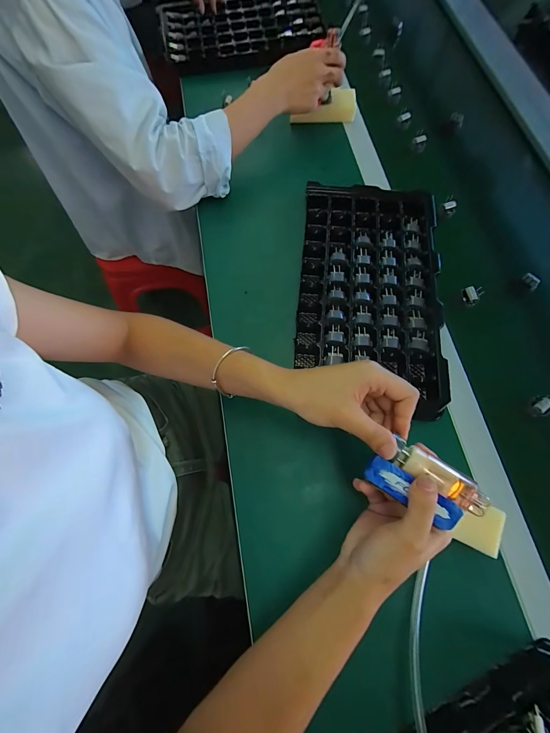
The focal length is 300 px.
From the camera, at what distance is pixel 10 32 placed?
1.204ft

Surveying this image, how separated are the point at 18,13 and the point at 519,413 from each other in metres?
0.81

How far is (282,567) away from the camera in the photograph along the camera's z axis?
0.35 m

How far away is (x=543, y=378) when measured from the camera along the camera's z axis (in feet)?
1.41

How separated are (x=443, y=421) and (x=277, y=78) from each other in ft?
1.81

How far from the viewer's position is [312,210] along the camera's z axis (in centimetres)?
48.6

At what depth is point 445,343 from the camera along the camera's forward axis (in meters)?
0.41

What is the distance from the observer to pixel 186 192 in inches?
18.00

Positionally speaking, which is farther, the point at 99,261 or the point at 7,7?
the point at 99,261

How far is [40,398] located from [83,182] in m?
0.56

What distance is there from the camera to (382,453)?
0.25 meters

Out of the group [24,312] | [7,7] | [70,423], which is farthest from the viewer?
[7,7]

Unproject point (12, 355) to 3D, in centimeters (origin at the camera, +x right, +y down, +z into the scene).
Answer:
(-18.1, -0.7, 20.6)

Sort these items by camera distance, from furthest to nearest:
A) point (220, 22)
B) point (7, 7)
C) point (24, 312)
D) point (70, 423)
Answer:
1. point (220, 22)
2. point (7, 7)
3. point (24, 312)
4. point (70, 423)

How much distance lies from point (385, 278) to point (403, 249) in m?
0.05

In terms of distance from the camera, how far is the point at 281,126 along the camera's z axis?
49.7cm

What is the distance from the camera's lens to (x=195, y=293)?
861 mm

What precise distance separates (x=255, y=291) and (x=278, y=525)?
326 millimetres

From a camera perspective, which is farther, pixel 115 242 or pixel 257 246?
pixel 115 242

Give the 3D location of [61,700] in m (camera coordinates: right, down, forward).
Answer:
(-0.124, 0.193, 0.173)

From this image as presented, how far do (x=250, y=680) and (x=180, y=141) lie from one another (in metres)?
0.63

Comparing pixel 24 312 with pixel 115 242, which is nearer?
pixel 24 312

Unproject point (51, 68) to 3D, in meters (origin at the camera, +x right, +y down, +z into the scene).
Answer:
(-0.266, -0.355, 0.357)
